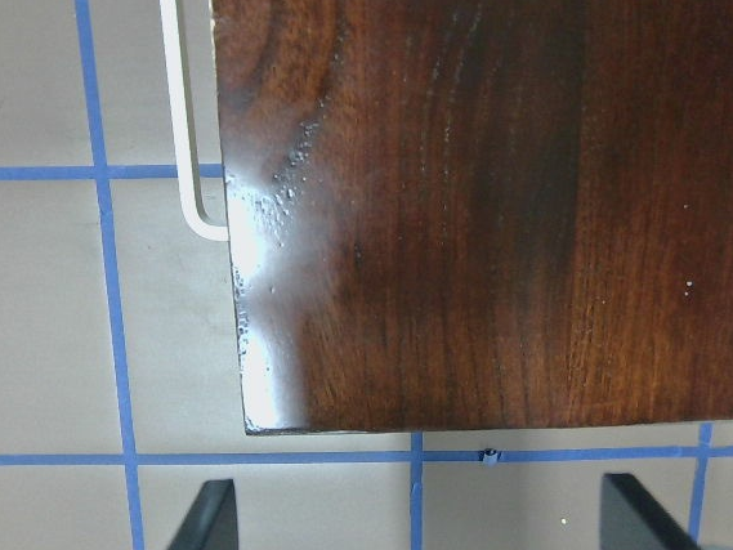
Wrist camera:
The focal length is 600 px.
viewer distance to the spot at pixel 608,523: 14.1 cm
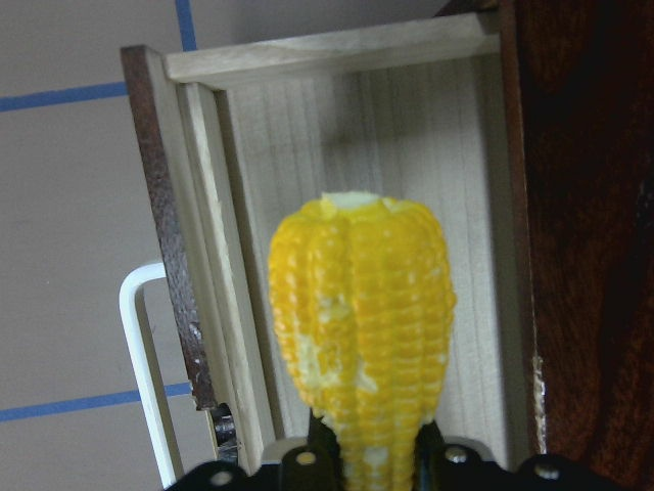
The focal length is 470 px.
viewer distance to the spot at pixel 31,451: 39.2 cm
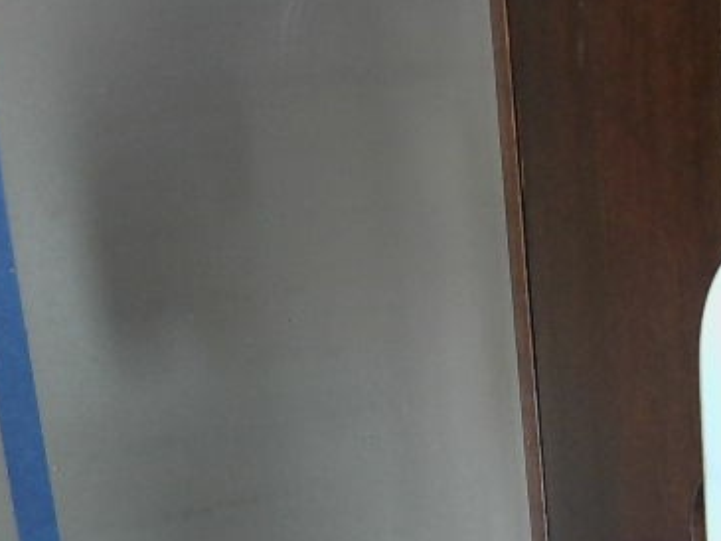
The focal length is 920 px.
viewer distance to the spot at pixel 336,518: 28.1 cm
